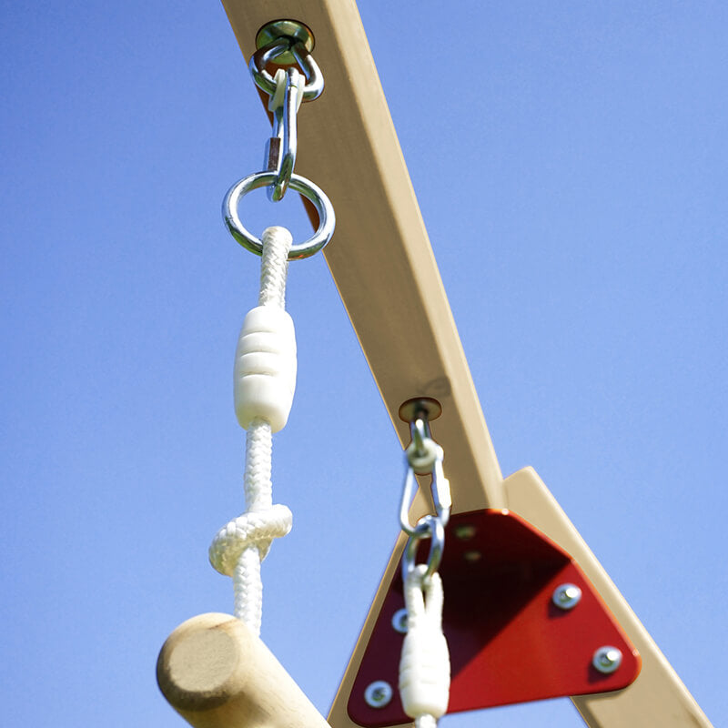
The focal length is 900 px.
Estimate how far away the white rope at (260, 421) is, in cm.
40.1
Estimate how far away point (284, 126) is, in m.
0.531
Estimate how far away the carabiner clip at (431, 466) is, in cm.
63.8
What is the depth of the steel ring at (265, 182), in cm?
50.5
